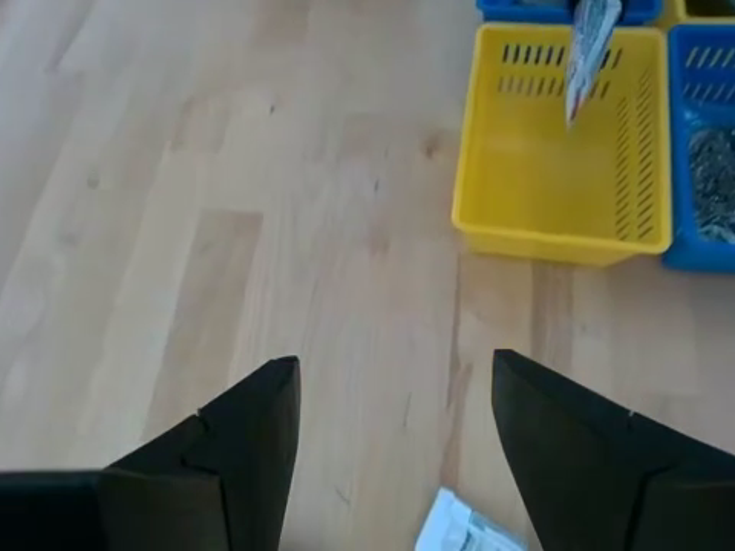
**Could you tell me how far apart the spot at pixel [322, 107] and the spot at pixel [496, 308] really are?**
About 205 mm, straight-line.

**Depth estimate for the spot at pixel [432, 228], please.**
340 mm from the camera.

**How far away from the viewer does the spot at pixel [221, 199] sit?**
Roughly 365 mm.

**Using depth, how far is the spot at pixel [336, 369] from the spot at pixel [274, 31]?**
approx 298 mm

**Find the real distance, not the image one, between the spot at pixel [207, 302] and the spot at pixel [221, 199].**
Straight line: 81 mm.

